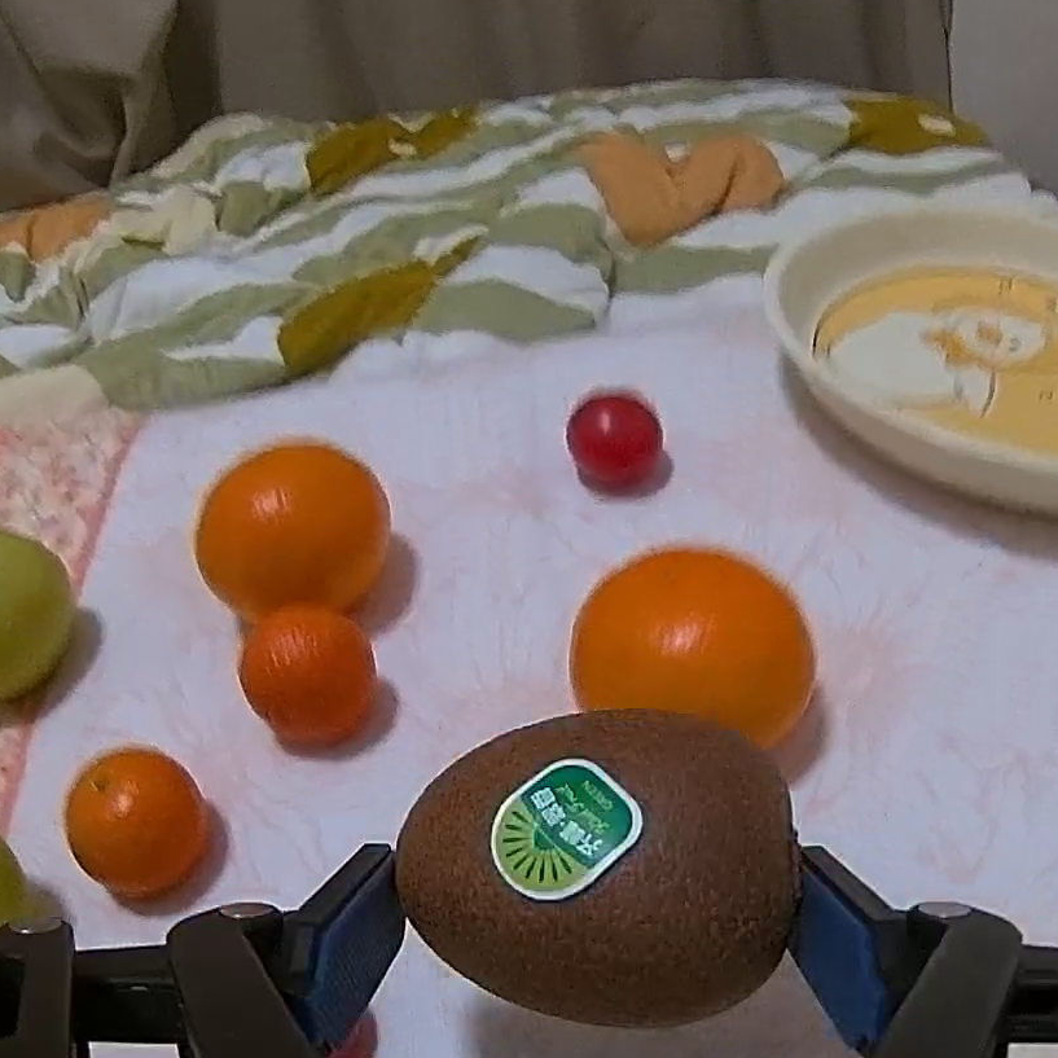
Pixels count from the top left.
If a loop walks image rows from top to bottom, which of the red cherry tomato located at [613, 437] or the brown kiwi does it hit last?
The brown kiwi
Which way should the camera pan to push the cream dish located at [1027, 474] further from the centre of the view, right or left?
Left
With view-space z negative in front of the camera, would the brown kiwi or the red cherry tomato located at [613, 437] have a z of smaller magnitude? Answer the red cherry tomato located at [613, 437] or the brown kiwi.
The brown kiwi
